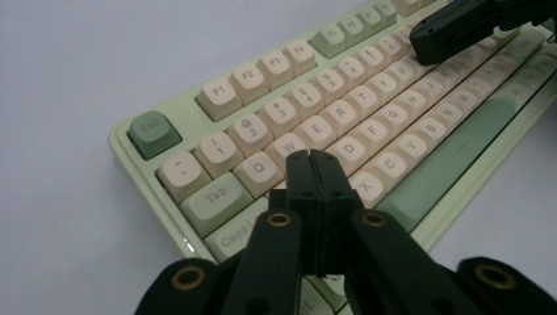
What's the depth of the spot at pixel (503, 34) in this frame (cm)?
approx. 21.2 centimetres
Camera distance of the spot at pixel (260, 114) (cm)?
approx. 14.9 centimetres
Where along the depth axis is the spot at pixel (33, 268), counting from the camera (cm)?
approx. 13.1 centimetres
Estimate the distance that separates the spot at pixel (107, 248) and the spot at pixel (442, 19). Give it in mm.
approx. 227 millimetres
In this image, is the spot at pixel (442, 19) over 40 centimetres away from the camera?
no
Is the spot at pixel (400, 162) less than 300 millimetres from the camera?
yes
